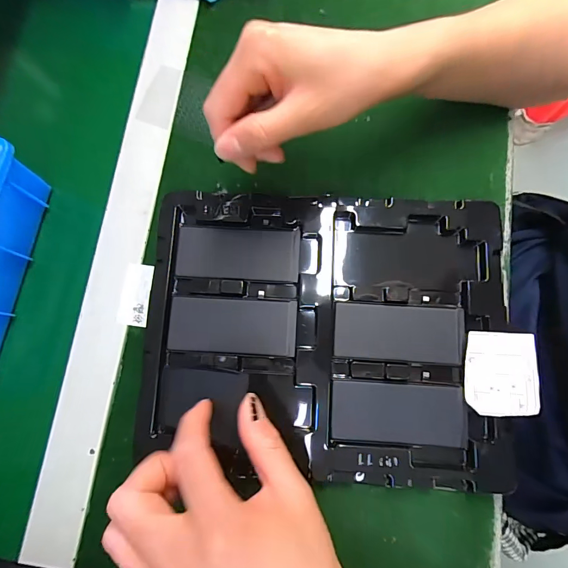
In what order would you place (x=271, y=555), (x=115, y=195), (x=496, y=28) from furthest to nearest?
1. (x=115, y=195)
2. (x=496, y=28)
3. (x=271, y=555)

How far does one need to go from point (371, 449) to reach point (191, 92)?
0.334 m

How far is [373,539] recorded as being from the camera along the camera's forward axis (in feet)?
0.875

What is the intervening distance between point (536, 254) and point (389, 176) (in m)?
0.151

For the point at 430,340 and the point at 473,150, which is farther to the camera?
the point at 473,150

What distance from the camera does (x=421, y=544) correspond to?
26.5 centimetres

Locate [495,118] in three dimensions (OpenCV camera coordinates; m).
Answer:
(0.181, -0.141, 0.318)

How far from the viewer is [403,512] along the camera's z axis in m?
0.271

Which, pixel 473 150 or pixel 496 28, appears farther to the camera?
pixel 473 150

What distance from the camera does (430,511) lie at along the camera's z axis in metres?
0.270

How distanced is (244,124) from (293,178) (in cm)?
11.1

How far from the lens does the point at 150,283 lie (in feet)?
1.003

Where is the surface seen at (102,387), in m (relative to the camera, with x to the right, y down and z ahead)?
(-0.142, 0.081, 0.292)

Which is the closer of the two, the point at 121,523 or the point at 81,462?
the point at 121,523

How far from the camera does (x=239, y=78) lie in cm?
20.6

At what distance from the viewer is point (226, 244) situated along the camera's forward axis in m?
0.306

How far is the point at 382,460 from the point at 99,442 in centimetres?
21.2

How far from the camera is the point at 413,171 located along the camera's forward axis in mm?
330

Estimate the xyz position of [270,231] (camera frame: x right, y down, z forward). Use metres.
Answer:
(-0.011, -0.043, 0.307)

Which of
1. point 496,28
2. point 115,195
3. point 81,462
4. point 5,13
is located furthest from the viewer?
point 5,13

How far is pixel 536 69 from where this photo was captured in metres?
0.281

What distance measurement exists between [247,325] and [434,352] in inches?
5.77

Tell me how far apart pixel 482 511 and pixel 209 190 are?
32.2 centimetres
